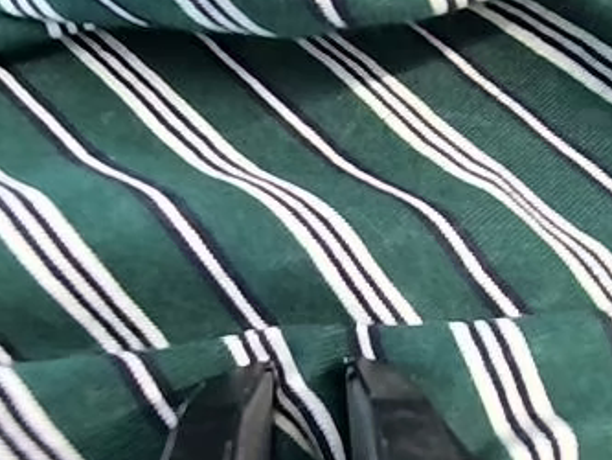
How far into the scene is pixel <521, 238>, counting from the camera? ~113 mm
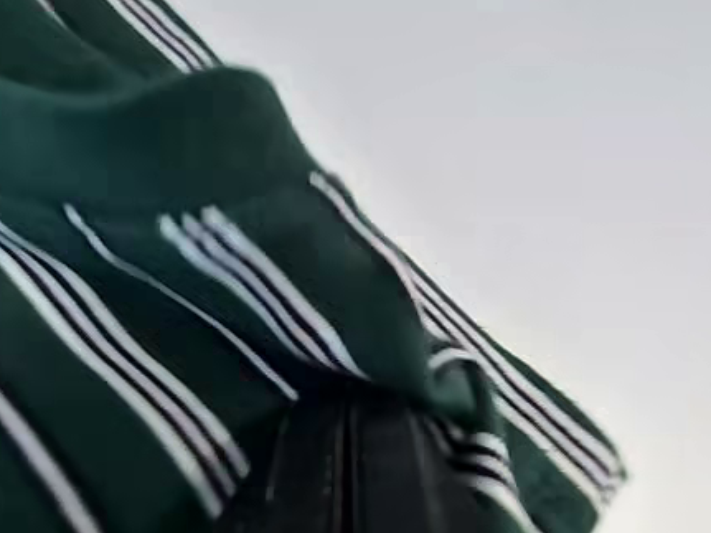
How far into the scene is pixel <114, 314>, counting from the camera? ~85 mm
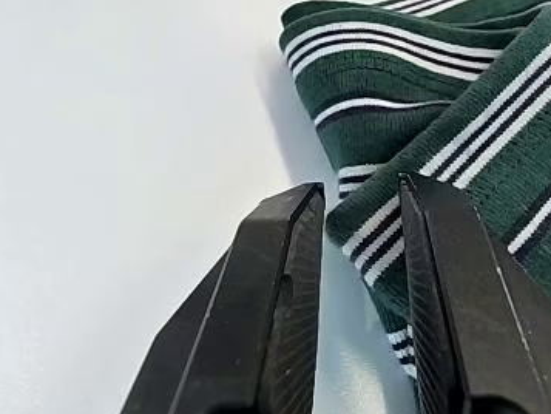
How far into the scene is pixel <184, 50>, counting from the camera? ~157 mm
